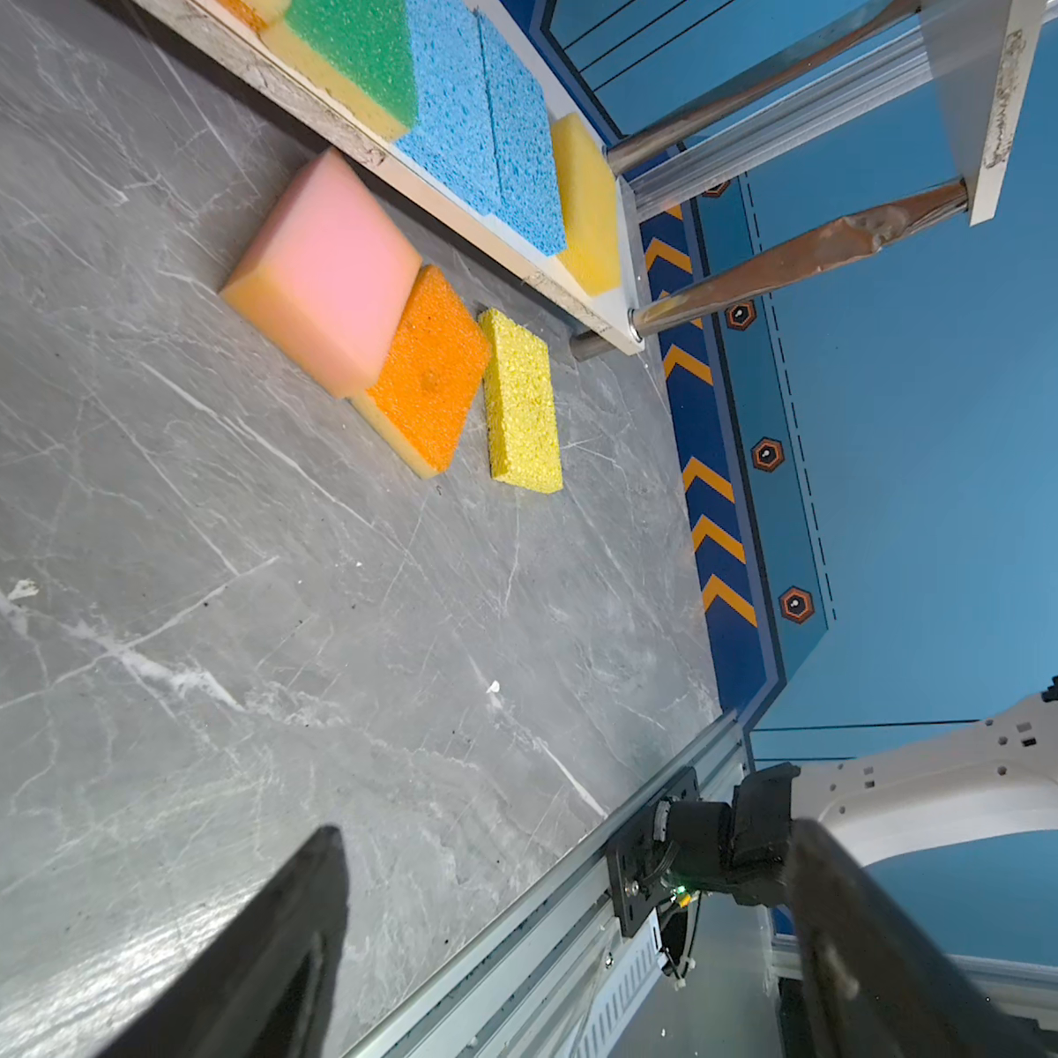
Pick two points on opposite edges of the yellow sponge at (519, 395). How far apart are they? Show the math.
Actual span: about 12.5 cm
Endpoints: (512, 320), (528, 488)
Span in pixels = sqrt((528 - 512)^2 + (488 - 320)^2) = 169 px
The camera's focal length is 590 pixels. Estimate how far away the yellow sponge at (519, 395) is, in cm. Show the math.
Distance = focal length * actual span / span in pixels = 590 * 12.5 / 169 = 43.6 cm
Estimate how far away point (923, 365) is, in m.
0.739
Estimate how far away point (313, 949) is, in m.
0.081
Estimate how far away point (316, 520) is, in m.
0.295
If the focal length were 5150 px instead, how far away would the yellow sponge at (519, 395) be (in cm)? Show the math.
Distance = focal length * actual span / span in pixels = 5150 * 12.5 / 169 = 380.9 cm
